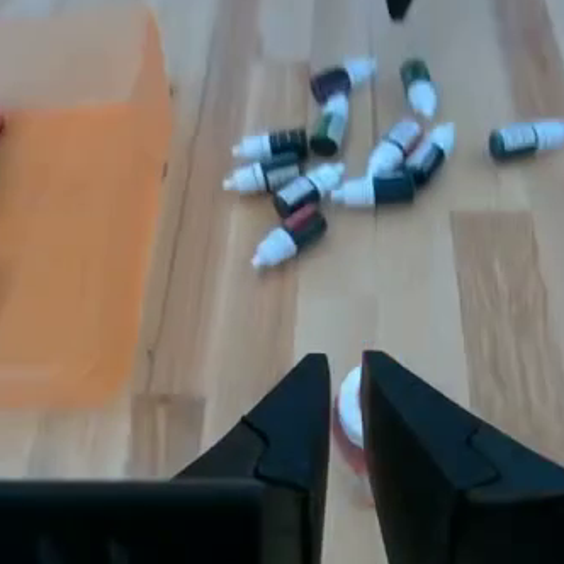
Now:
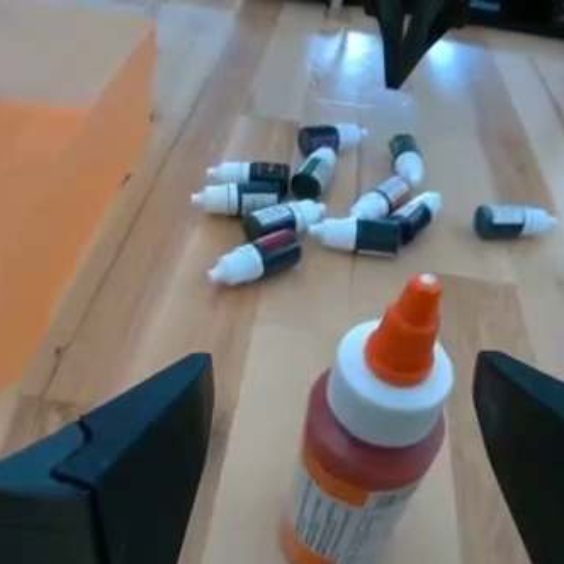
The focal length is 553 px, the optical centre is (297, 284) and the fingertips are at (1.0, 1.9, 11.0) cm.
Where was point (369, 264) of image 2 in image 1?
[390, 214]
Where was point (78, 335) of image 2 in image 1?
[161, 335]
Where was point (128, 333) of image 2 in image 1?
[199, 326]
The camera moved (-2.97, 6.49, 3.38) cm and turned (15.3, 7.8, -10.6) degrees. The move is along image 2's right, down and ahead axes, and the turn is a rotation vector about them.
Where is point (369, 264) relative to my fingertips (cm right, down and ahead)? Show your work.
Same point in image 1: (390, 214)
Lens distortion: small
Without the rotation = (390, 214) rotated by (-15.3, -7.8, 10.6) degrees = (312, 373)
Shift in y = 373 - 264 = 109 px
Pixels from centre = 373 - 284 = 89 px
Depth = (focal length · move down - pixels from centre · move ahead) / shift = (553 · 6.49 - 89 · 3.38) / 109 = (3588.97 - 300.82) / 109 = 3288.15 / 109 = 30.2 cm
Right of the camera = (x - centre x) · depth / focal length = (369 - 297) · 30.2 / 553 = 3.9 cm
Down from the camera = (y - centre y) · depth / focal length = (264 - 284) · 30.2 / 553 = -1.1 cm
Offset = (right, down, depth) - fingertips = (3.9, -1.1, 30.2) - (1.0, 1.9, 11.0) = (2.9, -3.0, 19.2) cm
Would the fingertips close on that exact spot? no
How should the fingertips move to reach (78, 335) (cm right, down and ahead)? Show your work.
Same point in image 1: (161, 335)
Lens distortion: small
Without the rotation = (161, 335) rotated by (-15.3, -7.8, 10.6) degrees = (45, 460)
Shift in y = 460 - 335 = 125 px
Pixels from centre = 460 - 284 = 176 px
Depth = (focal length · move down - pixels from centre · move ahead) / shift = (553 · 6.49 - 176 · 3.38) / 125 = (3588.97 - 594.88) / 125 = 2994.09 / 125 = 24.0 cm
Right of the camera = (x - centre x) · depth / focal length = (78 - 297) · 24.0 / 553 = -9.5 cm
Down from the camera = (y - centre y) · depth / focal length = (335 - 284) · 24.0 / 553 = 2.2 cm
Offset = (right, down, depth) - fingertips = (-9.5, 2.2, 24.0) - (1.0, 1.9, 11.0) = (-10.5, 0.3, 13.0) cm
Would the fingertips close on that exact spot? no
